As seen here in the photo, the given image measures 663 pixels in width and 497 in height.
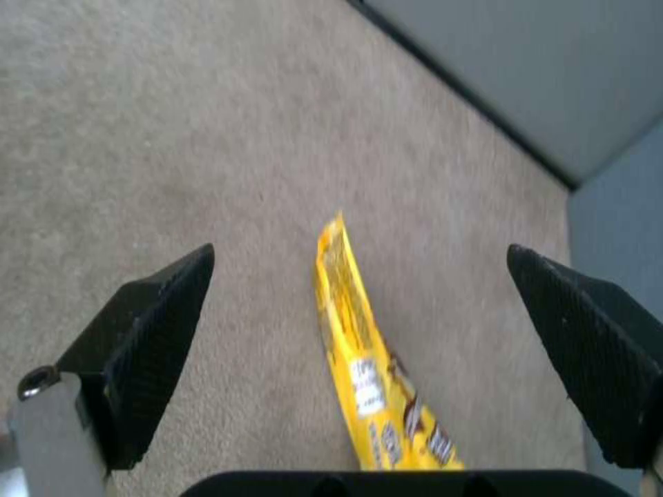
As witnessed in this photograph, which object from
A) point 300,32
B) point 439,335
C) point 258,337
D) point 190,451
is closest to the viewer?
point 190,451

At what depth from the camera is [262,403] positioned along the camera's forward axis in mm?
244

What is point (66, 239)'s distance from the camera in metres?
0.229

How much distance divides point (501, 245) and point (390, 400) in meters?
0.242

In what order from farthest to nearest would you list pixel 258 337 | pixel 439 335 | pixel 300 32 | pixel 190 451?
pixel 300 32, pixel 439 335, pixel 258 337, pixel 190 451

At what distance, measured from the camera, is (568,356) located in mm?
93

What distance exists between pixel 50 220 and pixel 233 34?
240 mm

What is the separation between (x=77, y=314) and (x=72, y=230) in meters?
0.047

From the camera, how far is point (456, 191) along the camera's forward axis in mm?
421

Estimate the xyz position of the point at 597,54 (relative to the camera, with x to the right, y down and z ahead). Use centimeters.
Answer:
(34.5, -18.8, 43.4)

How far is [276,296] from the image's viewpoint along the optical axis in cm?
28.0

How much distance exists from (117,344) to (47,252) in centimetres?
21.0

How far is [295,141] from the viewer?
35.2 centimetres

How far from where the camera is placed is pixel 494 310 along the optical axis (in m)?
0.364

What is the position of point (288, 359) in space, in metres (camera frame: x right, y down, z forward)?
(-0.034, 0.066, 0.264)

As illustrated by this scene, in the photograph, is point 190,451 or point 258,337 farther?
point 258,337

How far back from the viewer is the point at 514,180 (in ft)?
1.579

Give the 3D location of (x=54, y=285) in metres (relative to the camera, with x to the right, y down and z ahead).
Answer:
(-0.180, 0.019, 0.217)

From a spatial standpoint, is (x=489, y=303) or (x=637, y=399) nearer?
(x=637, y=399)

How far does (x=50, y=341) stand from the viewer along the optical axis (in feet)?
0.679

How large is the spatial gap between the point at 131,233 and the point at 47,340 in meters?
0.071

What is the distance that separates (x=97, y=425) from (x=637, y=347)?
11.3 centimetres

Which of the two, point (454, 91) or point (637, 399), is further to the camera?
point (454, 91)
